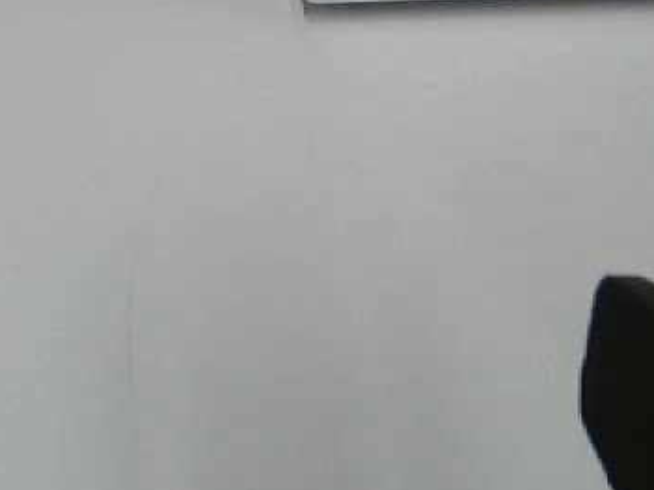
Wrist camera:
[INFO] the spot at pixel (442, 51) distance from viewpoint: 52.6 cm
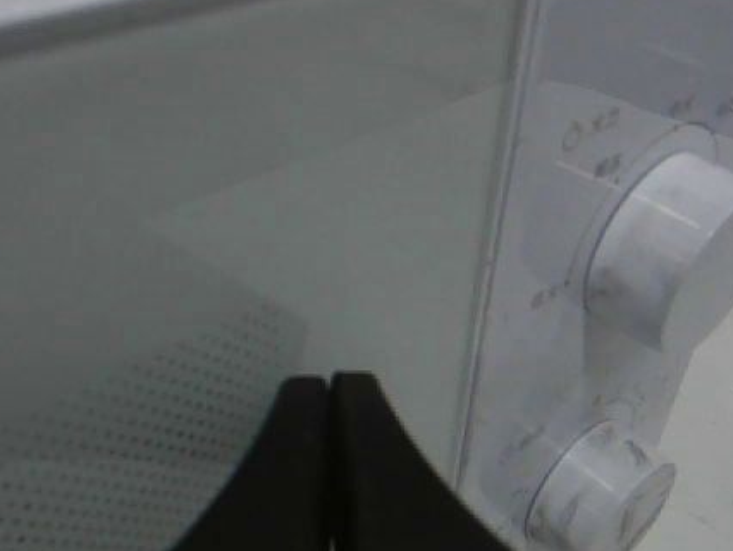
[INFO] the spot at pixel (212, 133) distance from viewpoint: 9.3 cm
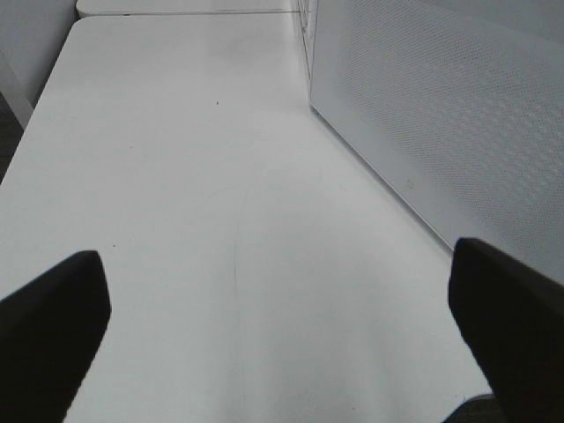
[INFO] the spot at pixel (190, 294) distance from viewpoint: 38.4 cm
